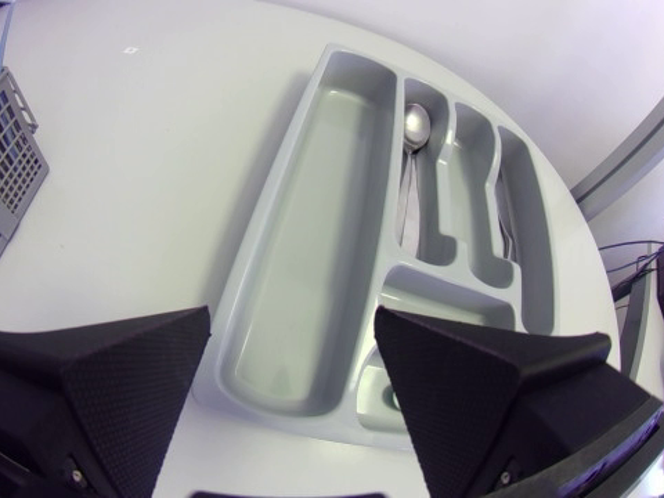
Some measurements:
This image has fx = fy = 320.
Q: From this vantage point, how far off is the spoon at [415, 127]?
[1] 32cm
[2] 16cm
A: [1] 32cm
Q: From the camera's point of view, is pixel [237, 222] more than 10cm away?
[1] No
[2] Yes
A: [2] Yes
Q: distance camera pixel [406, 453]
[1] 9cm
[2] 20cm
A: [2] 20cm
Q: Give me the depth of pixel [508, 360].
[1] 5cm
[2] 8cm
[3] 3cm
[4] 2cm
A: [1] 5cm
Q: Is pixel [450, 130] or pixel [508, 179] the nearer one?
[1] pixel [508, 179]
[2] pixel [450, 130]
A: [2] pixel [450, 130]
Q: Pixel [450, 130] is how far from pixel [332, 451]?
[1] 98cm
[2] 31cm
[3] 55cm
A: [2] 31cm
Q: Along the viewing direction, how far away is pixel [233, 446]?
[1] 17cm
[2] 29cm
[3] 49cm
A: [1] 17cm
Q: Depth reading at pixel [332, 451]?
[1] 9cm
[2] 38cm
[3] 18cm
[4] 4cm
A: [3] 18cm
